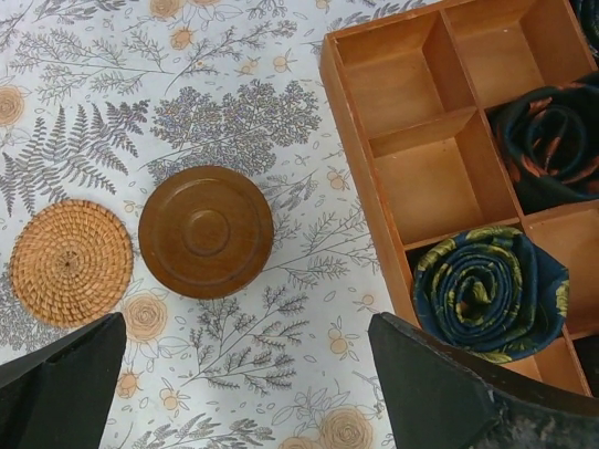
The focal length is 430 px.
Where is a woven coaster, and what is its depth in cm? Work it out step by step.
Position in the image: (72, 254)
Opposite edges: (27, 308), (117, 218)
Size in the image = √((117 - 27)² + (308 - 218)²) = 127 px
Actual size ≈ 10.5 cm
Depth = focal length · actual size / size in the image = 430 · 10.5 / 127 = 35.6 cm
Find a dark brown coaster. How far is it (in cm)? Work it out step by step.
Position in the image: (207, 231)
Opposite edges: (139, 232), (273, 232)
Size in the image = 273 - 139 = 134 px
Actual size ≈ 10.8 cm
Depth = focal length · actual size / size in the image = 430 · 10.8 / 134 = 34.7 cm
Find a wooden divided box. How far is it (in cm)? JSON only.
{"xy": [416, 77], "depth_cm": 35.6}
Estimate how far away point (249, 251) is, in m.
0.342
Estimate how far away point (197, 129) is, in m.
0.371
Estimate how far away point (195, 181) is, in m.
0.353
